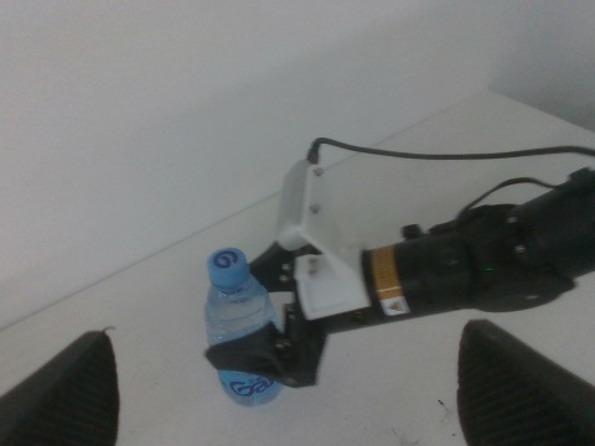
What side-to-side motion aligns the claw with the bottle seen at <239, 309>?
0.026 m to the left.
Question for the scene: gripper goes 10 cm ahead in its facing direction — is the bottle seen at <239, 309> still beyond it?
Yes.
